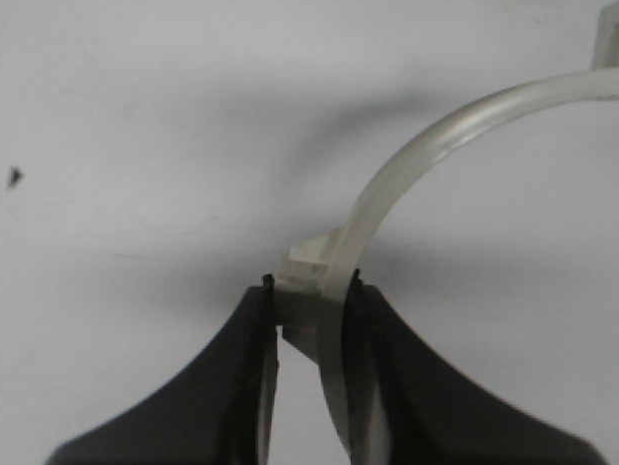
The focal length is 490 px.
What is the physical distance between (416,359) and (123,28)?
0.600 feet

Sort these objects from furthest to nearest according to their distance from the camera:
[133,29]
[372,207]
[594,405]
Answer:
[594,405]
[133,29]
[372,207]

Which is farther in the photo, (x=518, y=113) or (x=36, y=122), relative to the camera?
(x=36, y=122)

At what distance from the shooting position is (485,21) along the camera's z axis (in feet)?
0.693

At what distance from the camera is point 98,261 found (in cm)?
21.7

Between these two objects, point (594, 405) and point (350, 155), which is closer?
point (350, 155)

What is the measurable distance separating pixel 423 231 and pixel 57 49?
175 millimetres

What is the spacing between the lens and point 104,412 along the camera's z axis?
0.754ft

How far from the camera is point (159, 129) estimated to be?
0.686 feet

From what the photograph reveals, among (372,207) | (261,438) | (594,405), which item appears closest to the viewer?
(261,438)

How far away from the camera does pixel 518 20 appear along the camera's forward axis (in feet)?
0.696

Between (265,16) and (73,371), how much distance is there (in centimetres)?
17.8

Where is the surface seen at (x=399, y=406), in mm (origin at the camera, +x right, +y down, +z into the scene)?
(13, 26, 74)

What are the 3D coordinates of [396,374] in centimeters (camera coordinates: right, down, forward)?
(1.4, 2.3, 8.1)

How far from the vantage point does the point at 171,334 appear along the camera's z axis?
8.89 inches

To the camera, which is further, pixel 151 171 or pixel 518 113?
pixel 151 171

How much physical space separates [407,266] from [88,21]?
17.3cm

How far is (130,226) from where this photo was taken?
0.707 feet

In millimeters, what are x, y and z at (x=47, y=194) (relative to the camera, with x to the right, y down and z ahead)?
(-112, -16, 210)

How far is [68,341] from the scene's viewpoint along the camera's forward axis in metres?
0.222

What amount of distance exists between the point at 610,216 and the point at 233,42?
0.621 feet

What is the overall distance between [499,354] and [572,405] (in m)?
0.047

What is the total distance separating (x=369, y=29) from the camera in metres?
0.208
